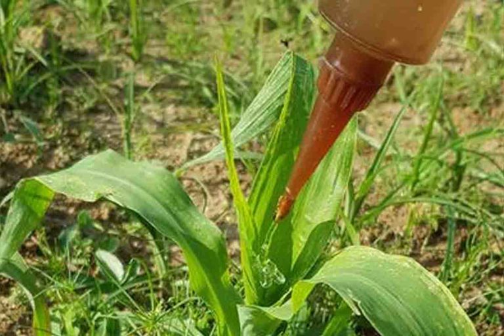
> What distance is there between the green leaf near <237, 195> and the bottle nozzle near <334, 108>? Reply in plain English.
11.5 cm
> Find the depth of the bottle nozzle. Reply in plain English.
69.4 cm, roughly.
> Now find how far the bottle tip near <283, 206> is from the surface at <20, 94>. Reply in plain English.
Looks like 35.7 cm.
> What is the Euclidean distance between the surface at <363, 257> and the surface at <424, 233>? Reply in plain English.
roughly 23.5 cm
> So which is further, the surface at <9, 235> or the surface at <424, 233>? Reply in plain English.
The surface at <424, 233> is more distant.
